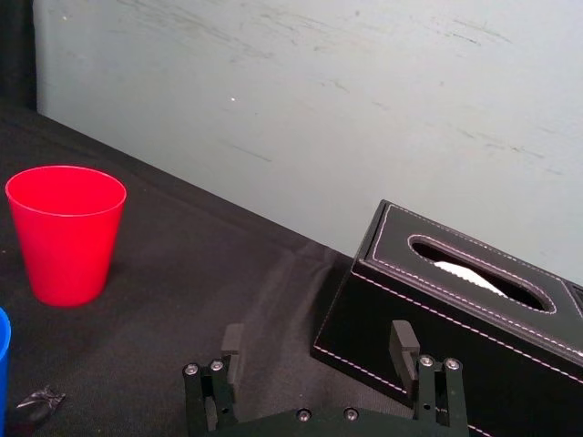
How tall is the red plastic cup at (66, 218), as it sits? Around 3.3 inches.
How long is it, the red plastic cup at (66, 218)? Around 3.7 inches.
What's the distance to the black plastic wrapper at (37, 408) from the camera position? Around 7.4 inches.
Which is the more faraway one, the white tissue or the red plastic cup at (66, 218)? The white tissue.
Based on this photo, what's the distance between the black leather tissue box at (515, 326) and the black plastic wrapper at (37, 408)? Around 10.9 inches.
